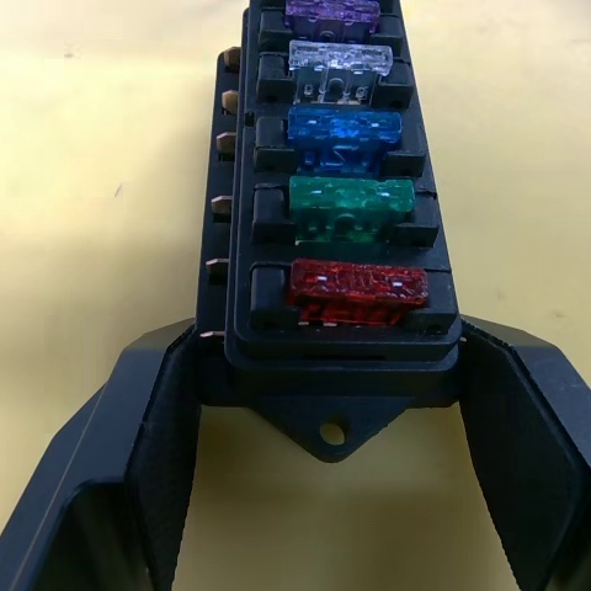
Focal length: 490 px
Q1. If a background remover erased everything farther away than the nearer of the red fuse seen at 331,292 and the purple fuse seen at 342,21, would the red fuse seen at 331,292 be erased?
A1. no

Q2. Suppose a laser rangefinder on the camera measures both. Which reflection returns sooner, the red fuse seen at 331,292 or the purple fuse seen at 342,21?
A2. the red fuse

